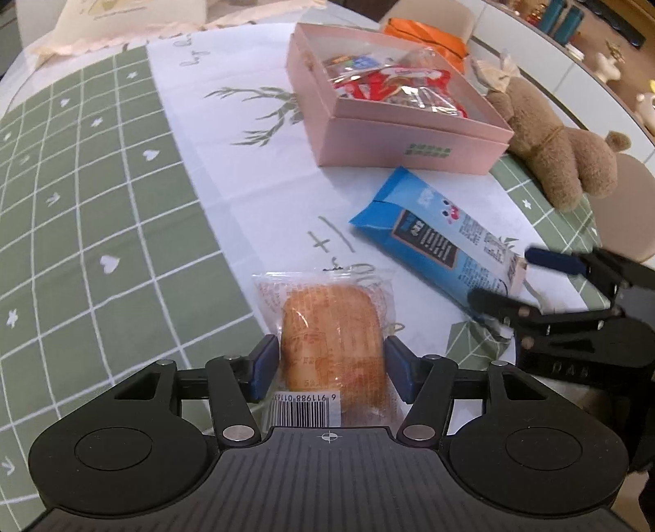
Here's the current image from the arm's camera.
the point at (483, 56) z distance from camera - 895 millimeters.
the point at (478, 323) z distance from camera - 209 millimeters.
range to the point at (525, 280) - 243 millimeters.
distance from the point at (441, 411) to the point at (493, 306) - 134 millimeters.
depth of the point at (388, 204) - 226 millimeters.
the point at (276, 204) depth value - 219 millimeters.
the point at (493, 306)/the point at (441, 411) farther from lens - The point at (493, 306).
estimated 3D distance, the point at (388, 204) to the point at (483, 56) - 1209 millimeters.
